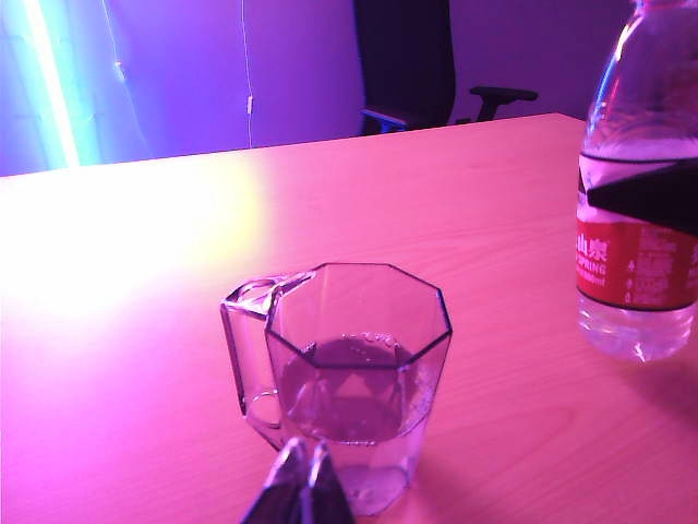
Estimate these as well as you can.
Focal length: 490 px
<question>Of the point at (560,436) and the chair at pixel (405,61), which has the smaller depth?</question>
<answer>Pretty sure it's the point at (560,436).</answer>
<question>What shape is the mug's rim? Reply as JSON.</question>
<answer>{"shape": "octagon"}</answer>
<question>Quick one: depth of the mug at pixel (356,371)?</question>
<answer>Approximately 18.4 centimetres.</answer>
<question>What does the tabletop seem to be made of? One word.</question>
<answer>Wood</answer>
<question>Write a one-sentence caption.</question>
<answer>A clear mug of liquid and a plastic bottle with a red label sit on a table under pink and purple light.</answer>
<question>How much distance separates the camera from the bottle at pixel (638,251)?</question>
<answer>The camera is 27.2 centimetres from the bottle at pixel (638,251).</answer>
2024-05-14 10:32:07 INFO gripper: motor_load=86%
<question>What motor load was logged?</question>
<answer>The logged motor load was 86%.</answer>
